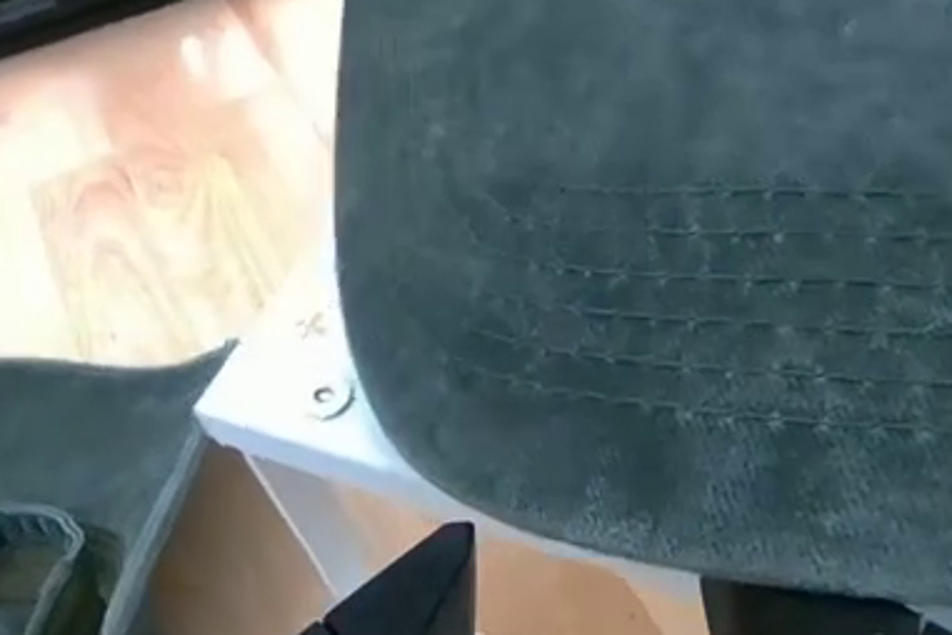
how to center the jaws on the fabric at column 823, row 268? left or right, up or down, how much 2.4 cm to the right, 4.0 cm up
